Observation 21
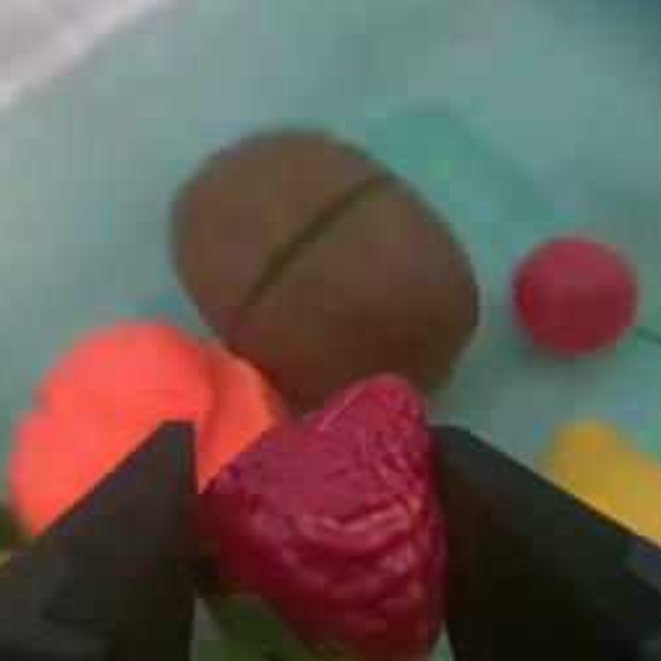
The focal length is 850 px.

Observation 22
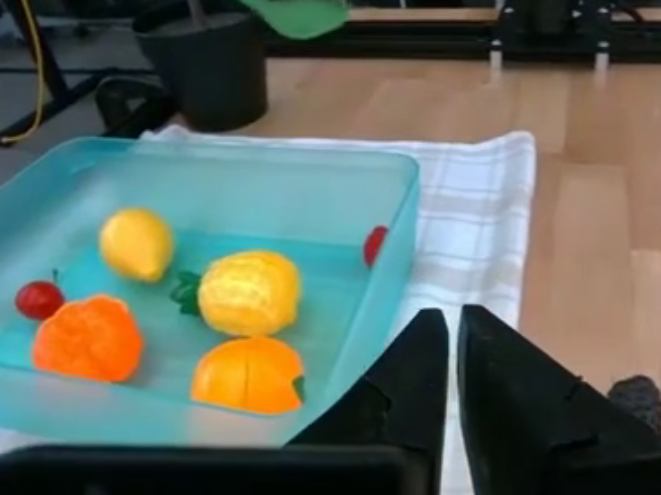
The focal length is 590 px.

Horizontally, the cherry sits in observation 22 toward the left.
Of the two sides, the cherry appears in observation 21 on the right.
